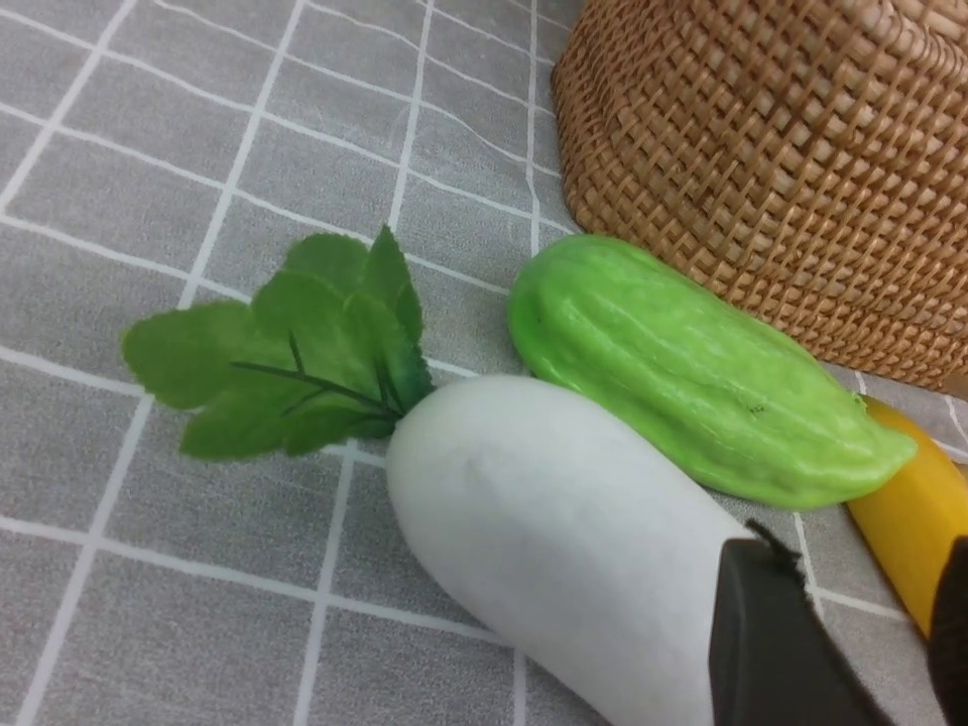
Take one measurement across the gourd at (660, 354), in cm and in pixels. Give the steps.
Real size ≈ 13.0 cm
Endpoints: (525, 266), (869, 491)
Apparent size = √((869 − 525)² + (491 − 266)²) = 411 px
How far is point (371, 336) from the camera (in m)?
0.211
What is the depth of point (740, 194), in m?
0.309
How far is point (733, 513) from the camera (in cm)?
28.8
